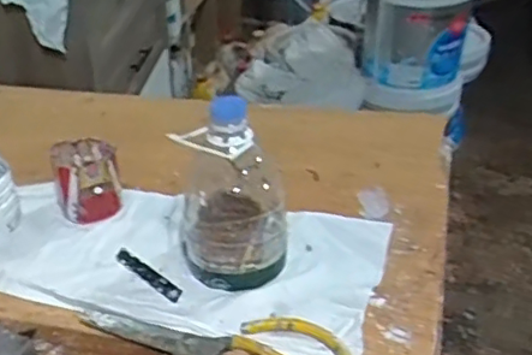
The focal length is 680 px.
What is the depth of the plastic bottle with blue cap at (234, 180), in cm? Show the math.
Edges: (218, 96), (240, 290)
Actual size ≈ 18.0 cm
Size in pixels = √((240 - 218)² + (290 - 96)²) = 195 px
Depth = focal length · actual size / size in pixels = 680 · 18.0 / 195 = 62.8 cm
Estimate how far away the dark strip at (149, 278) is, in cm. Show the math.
Edges: (118, 252), (179, 298)
Actual size ≈ 7.6 cm
Size in pixels = √((179 - 118)² + (298 - 252)²) = 76 px
Depth = focal length · actual size / size in pixels = 680 · 7.6 / 76 = 68.0 cm
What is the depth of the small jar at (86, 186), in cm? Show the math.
Edges: (87, 138), (86, 224)
Actual size ≈ 9.5 cm
Size in pixels = √((87 - 86)² + (224 - 138)²) = 86 px
Depth = focal length · actual size / size in pixels = 680 · 9.5 / 86 = 75.1 cm
